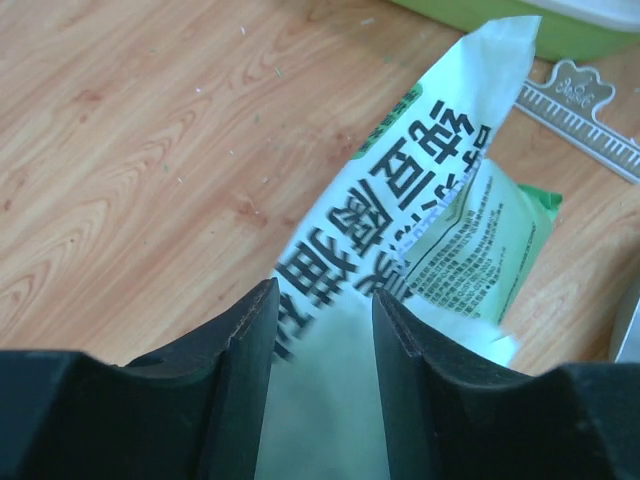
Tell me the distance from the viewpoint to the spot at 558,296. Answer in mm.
272 mm
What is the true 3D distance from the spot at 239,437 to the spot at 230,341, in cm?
2.3 cm
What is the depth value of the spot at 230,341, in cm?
8.7 cm
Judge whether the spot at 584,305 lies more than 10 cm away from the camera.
Yes
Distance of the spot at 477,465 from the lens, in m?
0.054 m
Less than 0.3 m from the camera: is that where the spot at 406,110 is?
Yes
